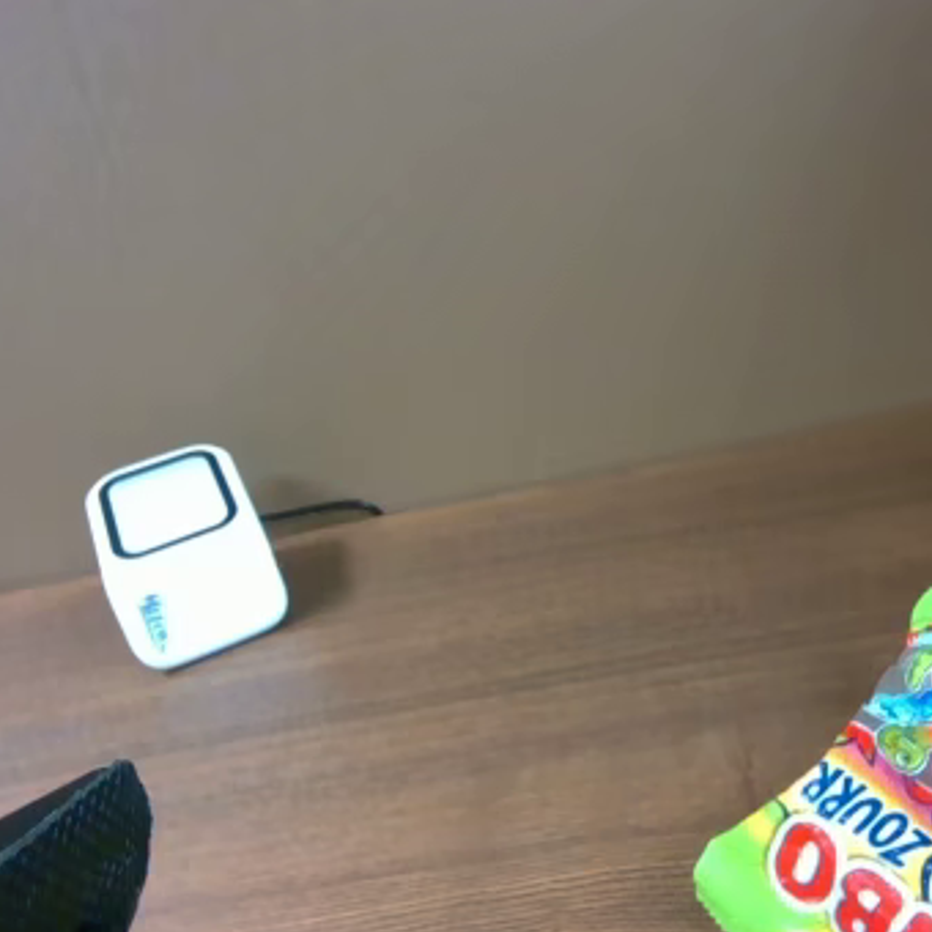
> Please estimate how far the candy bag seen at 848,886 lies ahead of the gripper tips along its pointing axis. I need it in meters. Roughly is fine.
Close to 0.11 meters.
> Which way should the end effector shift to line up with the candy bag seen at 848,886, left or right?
Looks like right.
